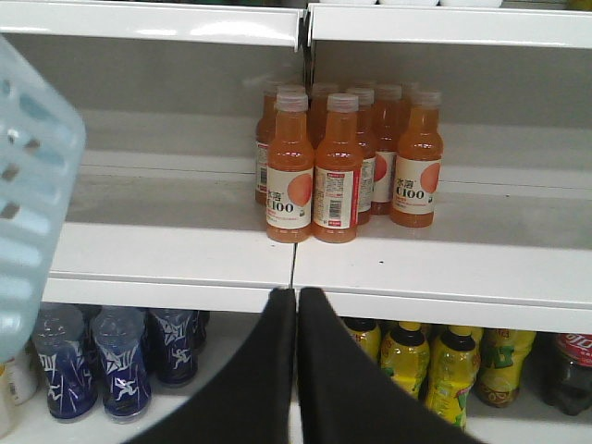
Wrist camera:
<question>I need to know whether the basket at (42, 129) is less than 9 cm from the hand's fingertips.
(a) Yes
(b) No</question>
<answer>b</answer>
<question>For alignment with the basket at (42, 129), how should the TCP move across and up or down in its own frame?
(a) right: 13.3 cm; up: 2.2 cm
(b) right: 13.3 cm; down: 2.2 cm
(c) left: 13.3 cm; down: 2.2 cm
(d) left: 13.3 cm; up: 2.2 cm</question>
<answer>d</answer>
